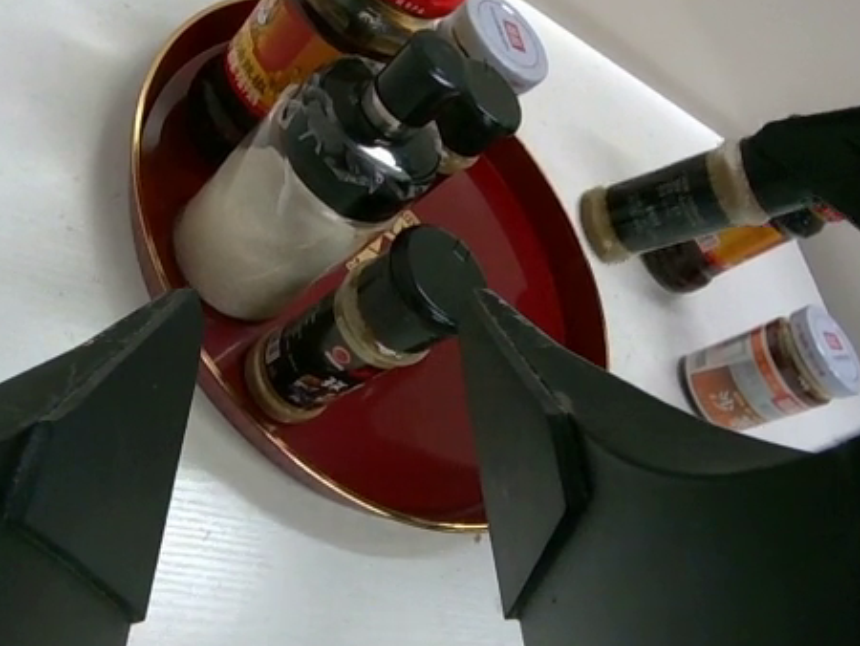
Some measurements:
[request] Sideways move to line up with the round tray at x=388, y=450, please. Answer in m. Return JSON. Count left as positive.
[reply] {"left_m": -0.022}
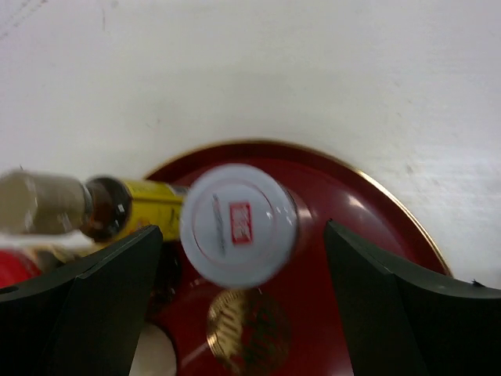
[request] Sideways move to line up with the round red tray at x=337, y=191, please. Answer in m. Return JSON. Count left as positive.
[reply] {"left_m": -0.071}
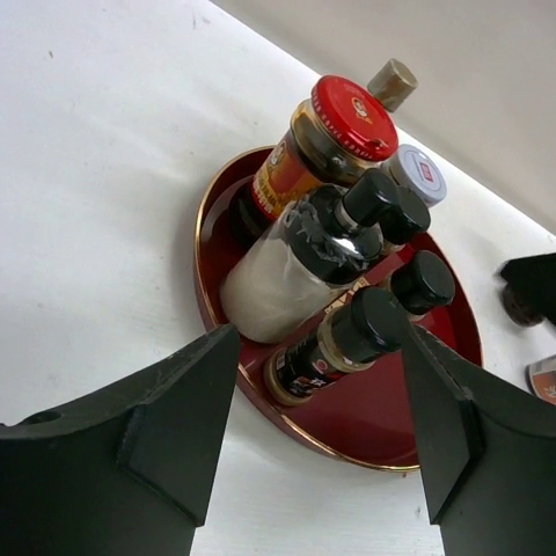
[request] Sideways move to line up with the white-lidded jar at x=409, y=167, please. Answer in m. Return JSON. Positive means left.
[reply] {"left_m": -0.069}
